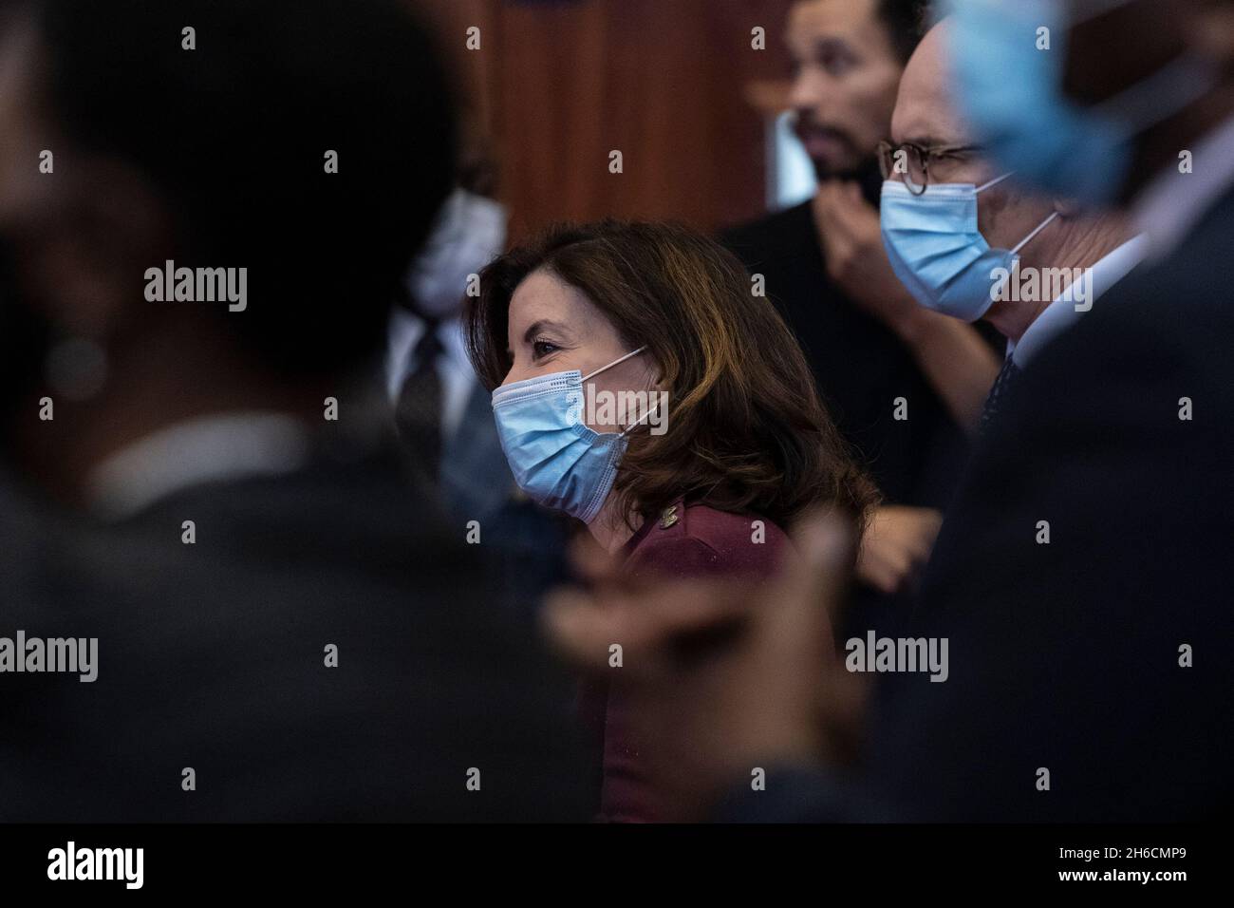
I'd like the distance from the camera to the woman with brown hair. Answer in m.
Roughly 1.66 meters
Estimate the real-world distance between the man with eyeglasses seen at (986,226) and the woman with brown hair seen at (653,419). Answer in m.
Roughly 0.30 meters
